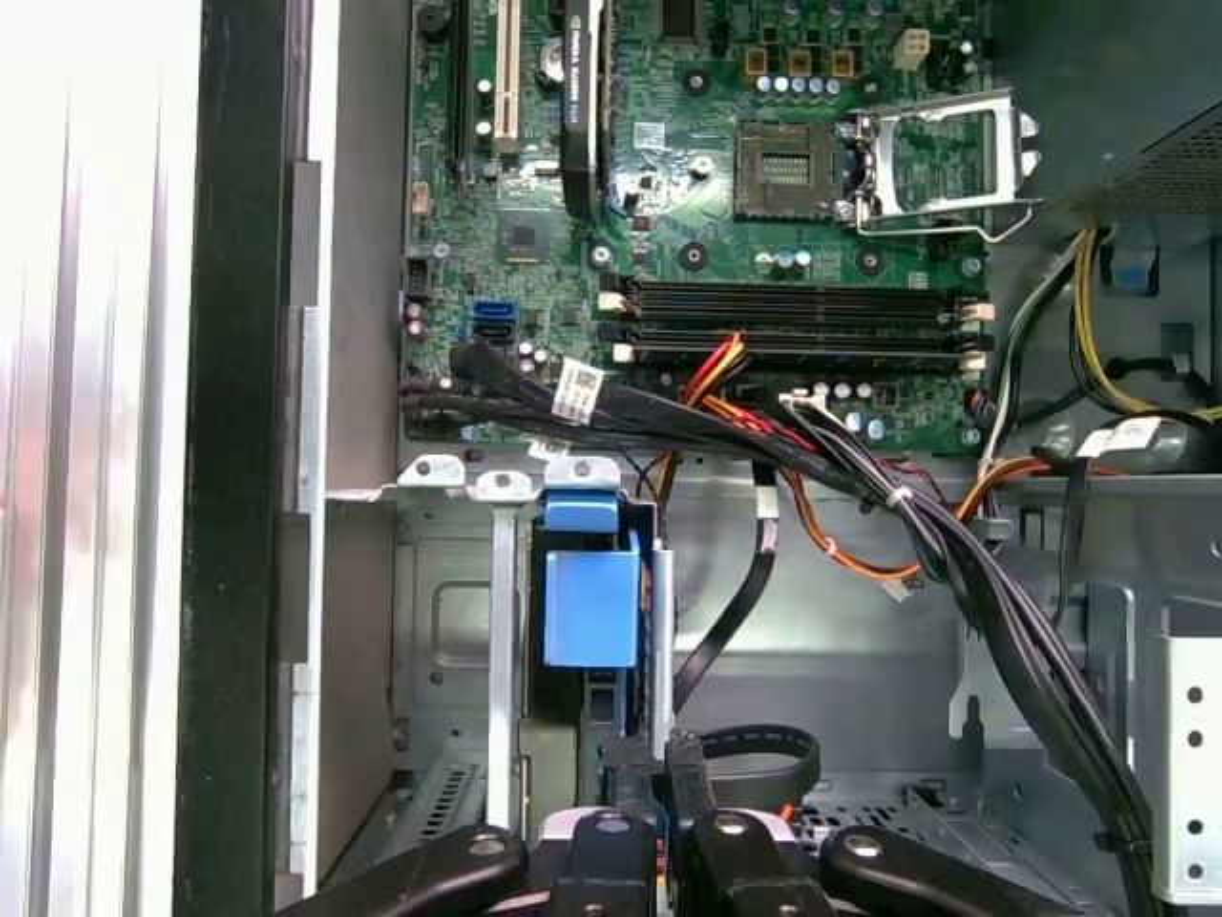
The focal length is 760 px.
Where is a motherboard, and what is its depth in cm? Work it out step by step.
Location: (634, 170)
Endpoints: (407, 214), (958, 227)
Apparent size = sqrt((958 - 407)**2 + (227 - 214)**2) = 551 px
Physical size ~ 22.8 cm
Depth = focal length * physical size / apparent size = 760 * 22.8 / 551 = 31.4 cm
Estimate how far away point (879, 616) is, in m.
0.333
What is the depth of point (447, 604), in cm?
32.5
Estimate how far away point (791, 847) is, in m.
0.107
